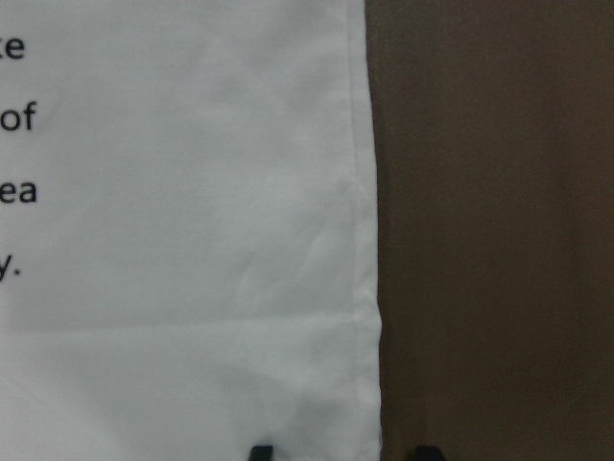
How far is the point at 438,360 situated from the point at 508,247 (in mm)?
44

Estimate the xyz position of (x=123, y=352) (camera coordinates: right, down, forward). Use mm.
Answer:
(-57, 38, 136)

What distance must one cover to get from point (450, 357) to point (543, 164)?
7.1 cm

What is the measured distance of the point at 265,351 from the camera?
0.140 meters

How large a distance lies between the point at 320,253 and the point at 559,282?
0.082m

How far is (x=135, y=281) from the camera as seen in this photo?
0.137 metres

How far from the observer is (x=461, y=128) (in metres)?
0.146

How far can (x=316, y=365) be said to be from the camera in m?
0.140

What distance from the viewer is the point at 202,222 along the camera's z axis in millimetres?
138

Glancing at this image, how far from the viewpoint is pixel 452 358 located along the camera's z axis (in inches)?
5.78

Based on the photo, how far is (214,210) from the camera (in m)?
0.139

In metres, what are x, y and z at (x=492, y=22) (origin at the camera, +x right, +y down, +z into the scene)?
(0.061, -0.068, 0.146)

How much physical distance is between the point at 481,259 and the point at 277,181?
0.236ft

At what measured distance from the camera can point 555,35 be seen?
147mm

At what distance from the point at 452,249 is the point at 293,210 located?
54 millimetres

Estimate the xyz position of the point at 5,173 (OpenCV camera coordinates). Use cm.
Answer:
(-9.1, -1.7, 13.2)

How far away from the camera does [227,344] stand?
0.455ft

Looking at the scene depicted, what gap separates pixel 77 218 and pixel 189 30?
67 millimetres
